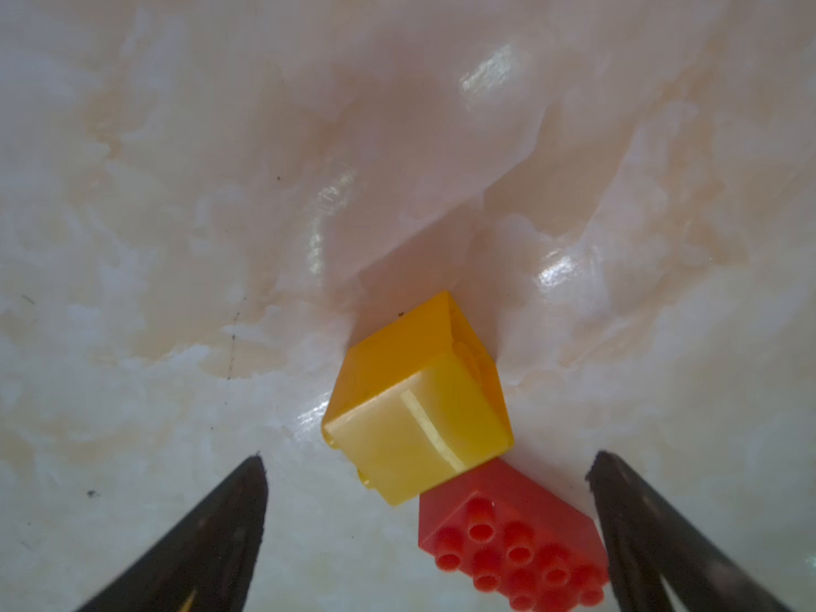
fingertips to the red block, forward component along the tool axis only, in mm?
12 mm
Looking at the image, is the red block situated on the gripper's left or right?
right
